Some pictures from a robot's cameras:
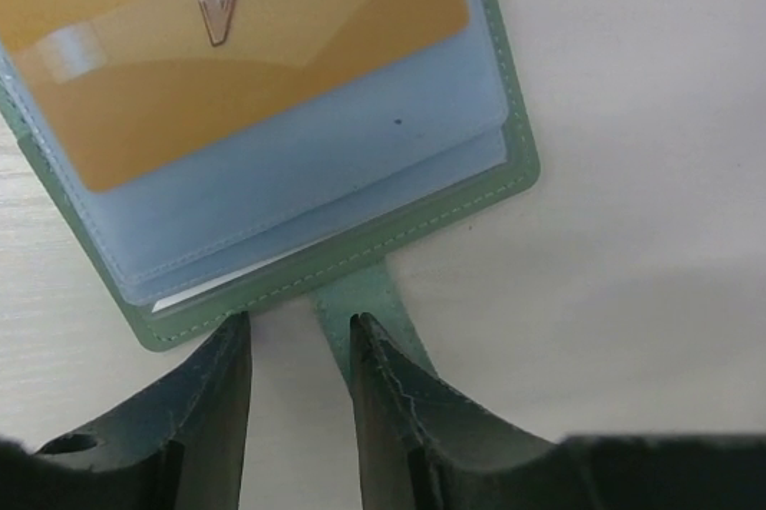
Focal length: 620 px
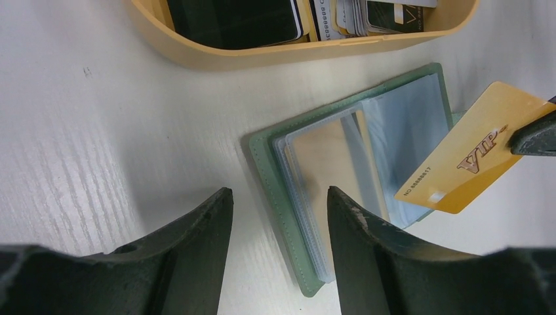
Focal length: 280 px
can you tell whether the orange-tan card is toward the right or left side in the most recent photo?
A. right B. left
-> A
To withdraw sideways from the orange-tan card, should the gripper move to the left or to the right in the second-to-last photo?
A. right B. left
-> A
